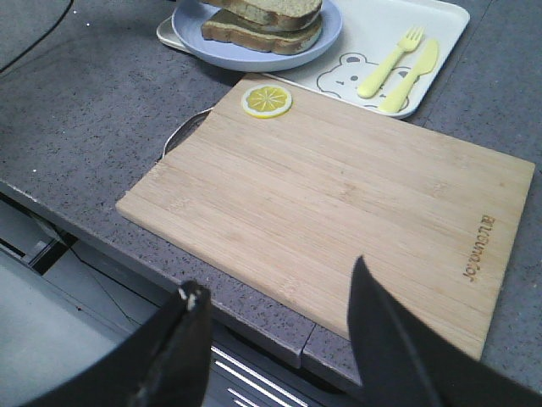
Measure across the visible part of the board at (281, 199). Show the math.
Actual size ≈ 32.6 cm
Opposite edges: (160, 161), (504, 271)
Size in pixels = √((504 − 160)² + (271 − 161)²) = 361 px
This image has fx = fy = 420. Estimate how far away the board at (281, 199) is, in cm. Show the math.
Distance from the camera = focal length × actual size / size in pixels = 420 × 32.6 / 361 = 37.9 cm
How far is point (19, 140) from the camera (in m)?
0.481
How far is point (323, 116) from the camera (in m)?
0.458
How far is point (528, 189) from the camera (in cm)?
38.3
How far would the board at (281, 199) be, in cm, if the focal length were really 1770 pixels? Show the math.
Distance from the camera = focal length × actual size / size in pixels = 1770 × 32.6 / 361 = 159.8 cm
